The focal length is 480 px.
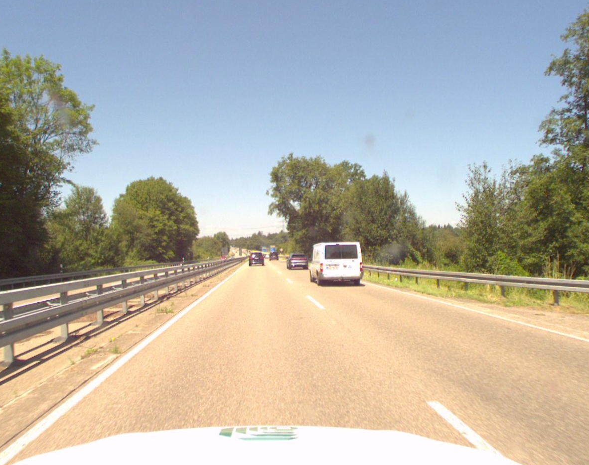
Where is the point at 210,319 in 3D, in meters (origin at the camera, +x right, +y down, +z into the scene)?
(-2.02, 2.04, 11.20)

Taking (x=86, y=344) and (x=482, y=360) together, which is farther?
(x=86, y=344)

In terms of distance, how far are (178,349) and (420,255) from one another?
38.1m

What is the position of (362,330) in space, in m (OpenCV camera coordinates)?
(1.28, 1.90, 9.59)

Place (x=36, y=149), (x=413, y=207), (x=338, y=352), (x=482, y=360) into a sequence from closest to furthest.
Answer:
(x=482, y=360)
(x=338, y=352)
(x=36, y=149)
(x=413, y=207)

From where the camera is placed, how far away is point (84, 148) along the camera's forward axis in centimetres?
4277

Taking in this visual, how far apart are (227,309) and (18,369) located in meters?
7.24

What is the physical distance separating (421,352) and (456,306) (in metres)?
6.90

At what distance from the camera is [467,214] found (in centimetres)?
2667

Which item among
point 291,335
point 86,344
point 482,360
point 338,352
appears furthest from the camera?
point 291,335

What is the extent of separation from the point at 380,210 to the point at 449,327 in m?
35.9

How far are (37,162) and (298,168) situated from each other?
46.7 meters

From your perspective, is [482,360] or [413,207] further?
[413,207]

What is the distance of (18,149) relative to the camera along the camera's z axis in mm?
27167

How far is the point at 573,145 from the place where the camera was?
32478 millimetres

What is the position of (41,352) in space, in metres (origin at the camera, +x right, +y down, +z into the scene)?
(-4.29, 2.00, 7.76)

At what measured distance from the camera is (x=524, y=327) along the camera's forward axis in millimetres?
9860

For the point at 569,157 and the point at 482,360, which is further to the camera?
the point at 569,157

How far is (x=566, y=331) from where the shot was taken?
9476 mm

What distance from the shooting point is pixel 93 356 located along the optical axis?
697 cm

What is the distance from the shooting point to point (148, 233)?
248ft

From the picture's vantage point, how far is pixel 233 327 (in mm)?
10047

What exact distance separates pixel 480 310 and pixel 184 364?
9.91 metres
